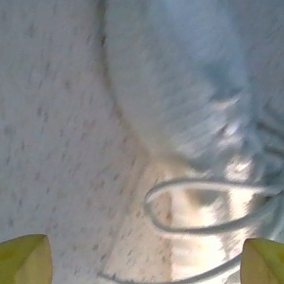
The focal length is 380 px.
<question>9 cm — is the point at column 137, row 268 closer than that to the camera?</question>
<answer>No.</answer>
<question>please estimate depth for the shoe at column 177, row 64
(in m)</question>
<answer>0.179 m or so.</answer>
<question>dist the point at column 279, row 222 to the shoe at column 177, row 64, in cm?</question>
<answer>Around 9.0 cm, point to point.</answer>
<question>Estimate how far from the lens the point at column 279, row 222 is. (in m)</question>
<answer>Its depth is about 0.185 m.</answer>
